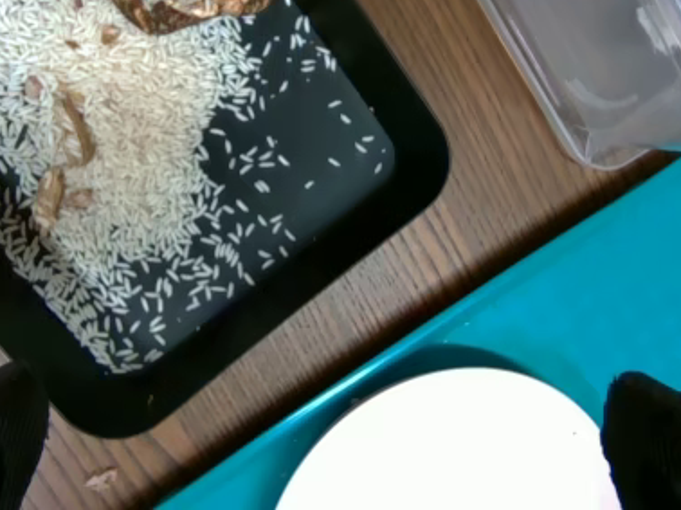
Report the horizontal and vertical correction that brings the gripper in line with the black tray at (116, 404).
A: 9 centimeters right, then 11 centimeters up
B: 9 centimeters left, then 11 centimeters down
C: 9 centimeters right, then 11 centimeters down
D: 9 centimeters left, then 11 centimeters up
B
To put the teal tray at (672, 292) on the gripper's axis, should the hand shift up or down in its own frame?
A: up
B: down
B
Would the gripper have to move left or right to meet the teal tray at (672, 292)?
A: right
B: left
A
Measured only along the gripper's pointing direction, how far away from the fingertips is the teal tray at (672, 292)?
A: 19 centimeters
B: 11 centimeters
A
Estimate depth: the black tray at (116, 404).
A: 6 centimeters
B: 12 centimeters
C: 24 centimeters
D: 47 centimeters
C
